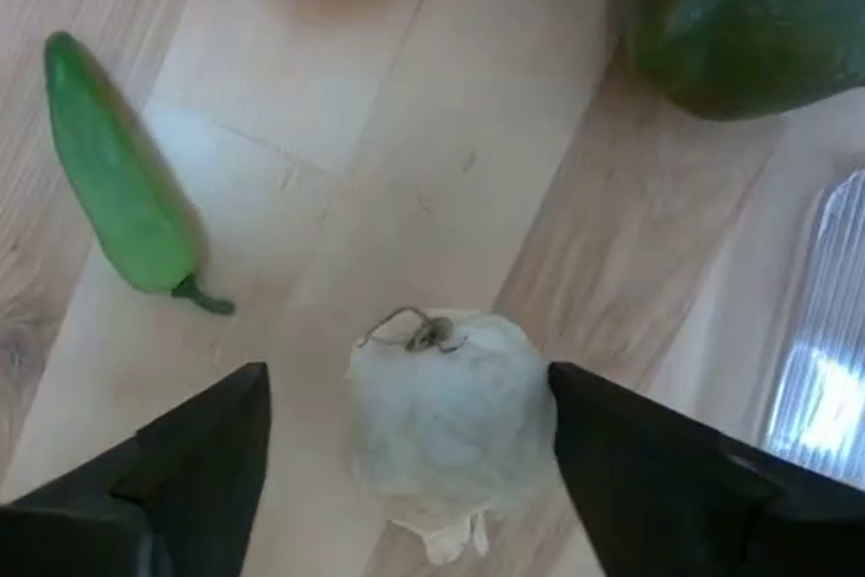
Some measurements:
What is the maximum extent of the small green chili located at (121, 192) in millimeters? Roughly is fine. 57 mm
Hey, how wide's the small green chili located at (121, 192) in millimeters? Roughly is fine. 19 mm
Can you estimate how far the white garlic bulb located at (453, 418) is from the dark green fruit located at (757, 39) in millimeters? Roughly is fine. 78 mm
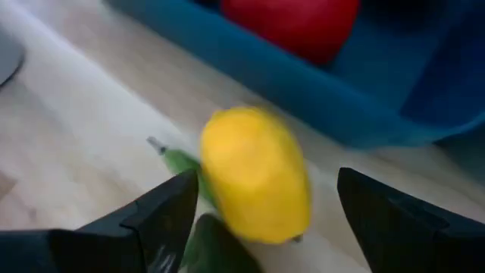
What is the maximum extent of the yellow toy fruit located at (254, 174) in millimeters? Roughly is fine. 58 mm
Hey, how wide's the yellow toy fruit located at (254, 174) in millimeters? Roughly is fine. 40 mm
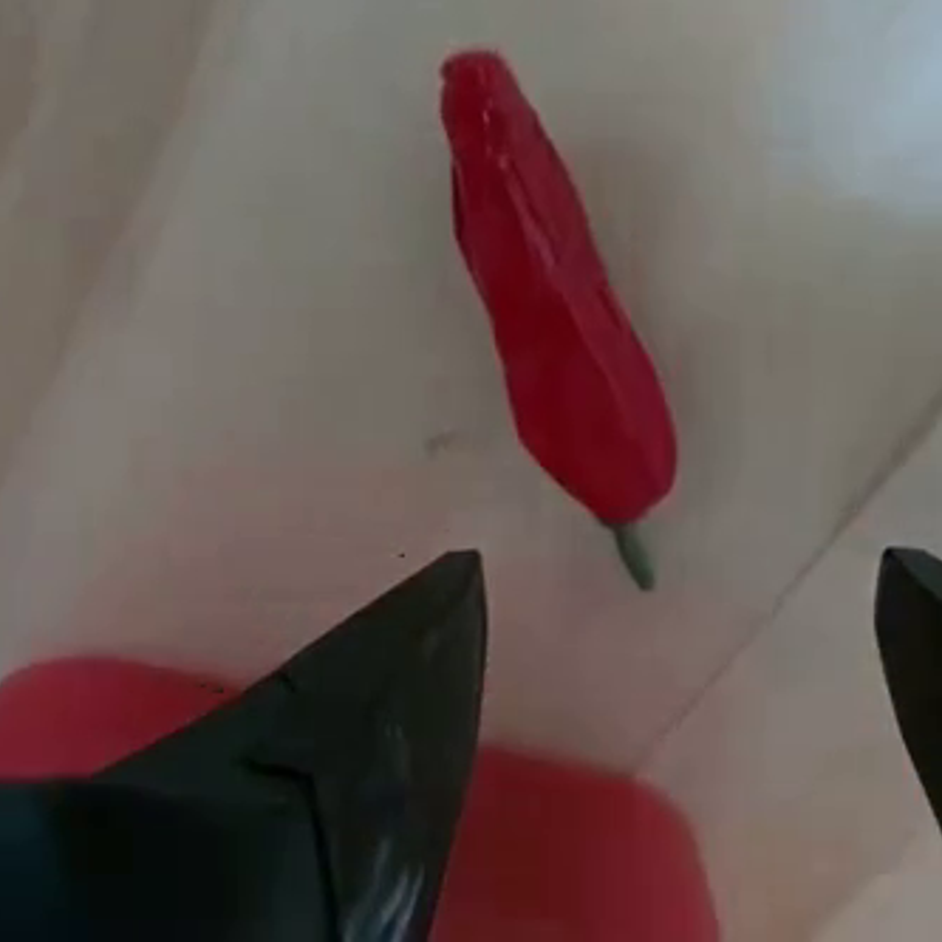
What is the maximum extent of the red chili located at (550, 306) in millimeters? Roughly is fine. 72 mm
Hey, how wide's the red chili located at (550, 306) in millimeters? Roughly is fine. 16 mm
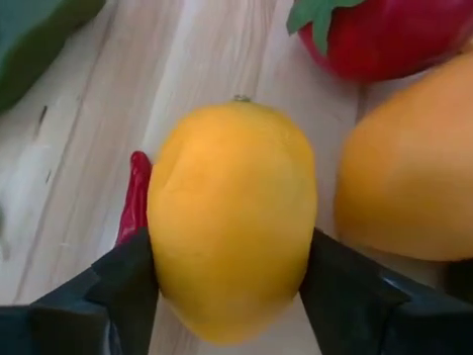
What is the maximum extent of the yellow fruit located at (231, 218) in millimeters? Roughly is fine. 72 mm
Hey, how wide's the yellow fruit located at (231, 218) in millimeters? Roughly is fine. 46 mm
